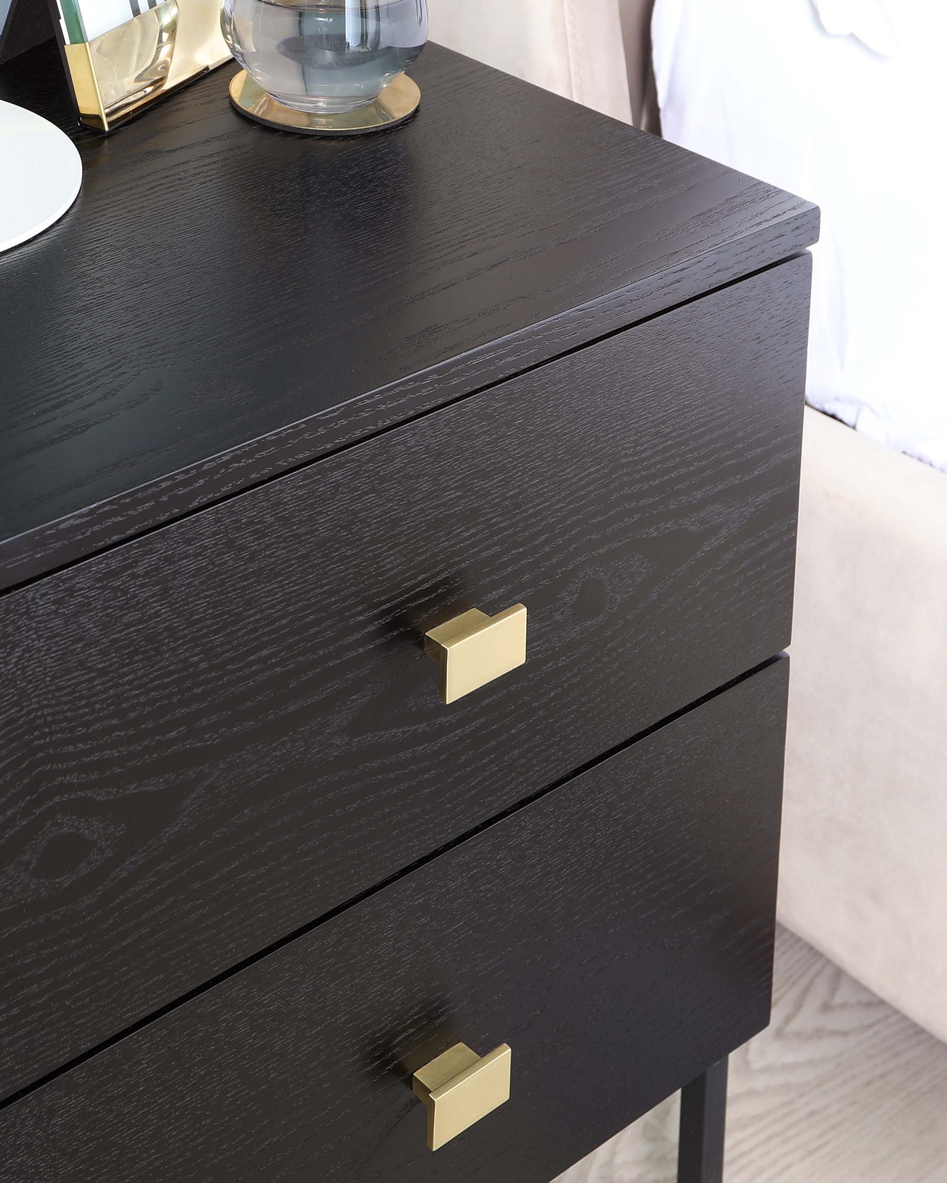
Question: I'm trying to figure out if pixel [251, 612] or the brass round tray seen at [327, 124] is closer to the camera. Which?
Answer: pixel [251, 612]

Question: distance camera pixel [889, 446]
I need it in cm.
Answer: about 117.4 centimetres

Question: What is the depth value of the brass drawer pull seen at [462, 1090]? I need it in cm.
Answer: about 89.4 centimetres

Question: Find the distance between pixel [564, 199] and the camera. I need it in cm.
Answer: about 86.4 centimetres

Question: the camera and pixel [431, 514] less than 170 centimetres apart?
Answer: yes

